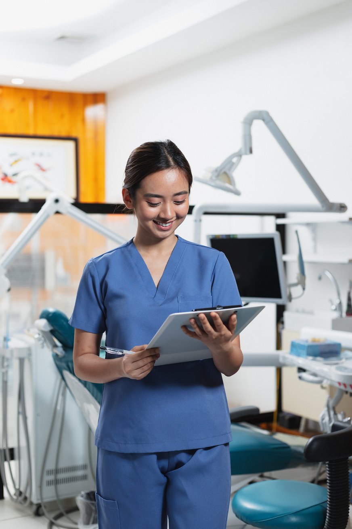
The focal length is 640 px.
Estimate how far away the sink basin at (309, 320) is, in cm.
342.0
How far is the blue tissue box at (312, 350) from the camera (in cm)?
229.5
